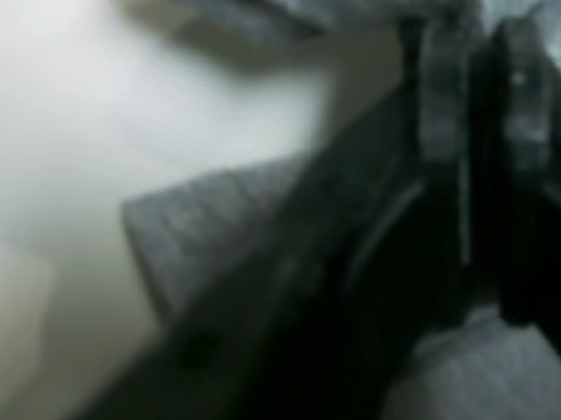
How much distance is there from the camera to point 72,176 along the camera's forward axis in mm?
179

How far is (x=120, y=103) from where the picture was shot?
0.177 metres

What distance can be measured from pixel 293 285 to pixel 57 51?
0.394 feet

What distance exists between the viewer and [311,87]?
0.180m

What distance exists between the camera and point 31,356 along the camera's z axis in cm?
18.6

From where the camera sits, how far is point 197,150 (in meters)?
0.181

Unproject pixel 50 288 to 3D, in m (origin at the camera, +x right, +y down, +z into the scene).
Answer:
(-0.049, 0.016, 0.183)

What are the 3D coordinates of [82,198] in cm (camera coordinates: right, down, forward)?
(-4.2, -0.4, 18.1)

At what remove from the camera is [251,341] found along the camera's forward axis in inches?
2.66

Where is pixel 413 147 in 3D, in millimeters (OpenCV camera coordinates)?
(17, -8, 91)

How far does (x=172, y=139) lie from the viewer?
0.591 ft

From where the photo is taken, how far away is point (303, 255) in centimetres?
7.7

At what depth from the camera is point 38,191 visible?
0.179m
